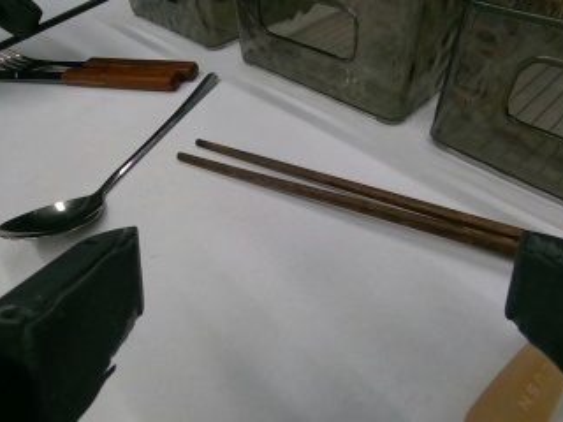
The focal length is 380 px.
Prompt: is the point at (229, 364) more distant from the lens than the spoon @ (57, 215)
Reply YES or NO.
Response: NO.

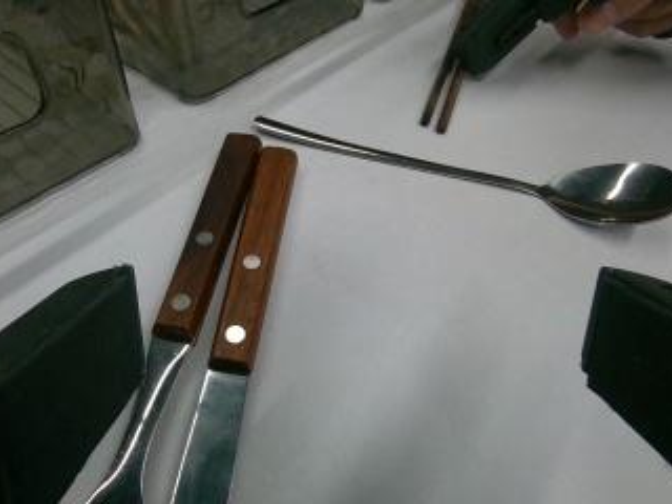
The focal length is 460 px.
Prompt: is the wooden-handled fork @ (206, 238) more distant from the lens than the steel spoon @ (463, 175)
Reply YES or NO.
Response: NO.

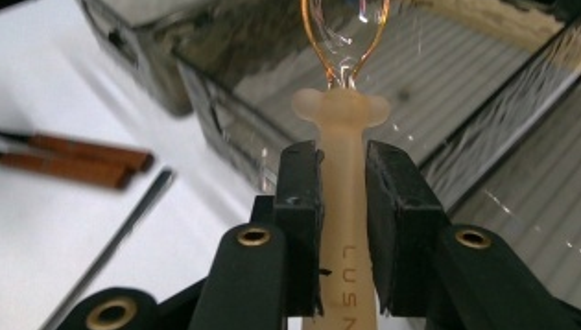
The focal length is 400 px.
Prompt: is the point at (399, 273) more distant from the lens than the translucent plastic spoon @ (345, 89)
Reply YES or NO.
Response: NO.

